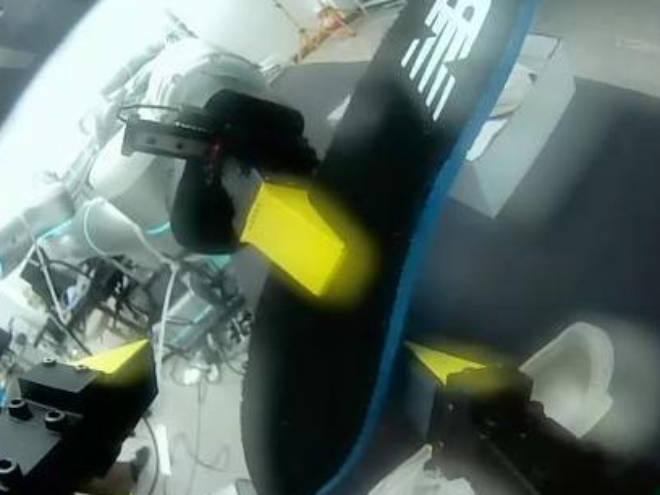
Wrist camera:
- Kindly provide the distance between pixel <5, 164> and pixel <39, 466>.
(A) 145.8 cm
(B) 503.6 cm
(C) 271.0 cm
- (B)
- Would you say pixel <282, 73> lies more than 300 cm from where the camera is?
(A) No
(B) Yes
- (A)
- How much distance separates the camera from pixel <39, 466>?
(A) 5.4 cm
(B) 3.7 cm
- (B)
- Depth estimate for pixel <463, 65>, please.
(A) 4.0 cm
(B) 7.8 cm
- (B)
